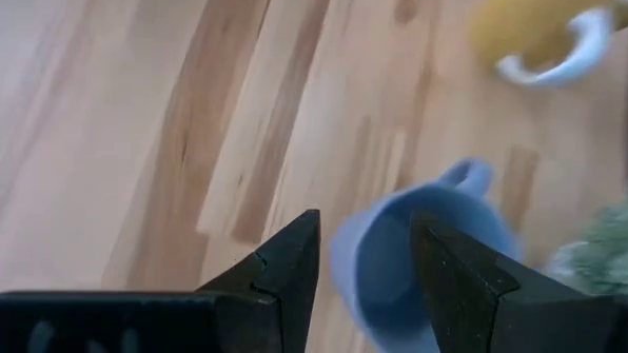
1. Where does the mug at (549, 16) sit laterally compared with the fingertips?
12.8cm right
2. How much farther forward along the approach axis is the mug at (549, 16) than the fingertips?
approximately 14.8cm
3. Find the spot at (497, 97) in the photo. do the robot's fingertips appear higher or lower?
lower
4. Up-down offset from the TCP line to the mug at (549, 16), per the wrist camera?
7.2cm up
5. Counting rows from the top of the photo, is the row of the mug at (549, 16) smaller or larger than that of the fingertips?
smaller
